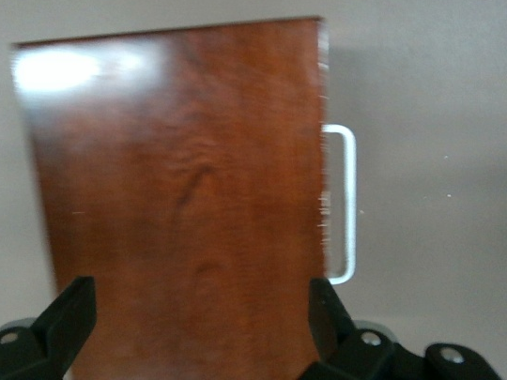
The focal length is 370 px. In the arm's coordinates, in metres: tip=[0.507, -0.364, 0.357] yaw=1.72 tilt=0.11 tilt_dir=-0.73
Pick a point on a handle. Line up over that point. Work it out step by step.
Handle: pixel (349, 150)
Spot straight below the gripper: (228, 202)
Gap right in the picture ≈ 0.152 m
Gap up in the picture ≈ 0.015 m
Picture right, in the arm's axes = (cos(yaw), sin(yaw)) = (cos(1.72), sin(1.72)) = (-0.149, 0.989)
Picture up, in the arm's axes = (-sin(yaw), cos(yaw)) = (-0.989, -0.149)
Move = gap right * picture right + gap up * picture up = 0.152 * (-0.149, 0.989) + 0.015 * (-0.989, -0.149) = (-0.037, 0.148) m
New position = tip + move = (0.507, -0.364) + (-0.037, 0.148) = (0.470, -0.216) m
Length of the move = sqrt((-0.037)^2 + 0.148^2) = 0.153 m
Already lined up (within 0.02 m)? 0.153 >= 0.02, so no
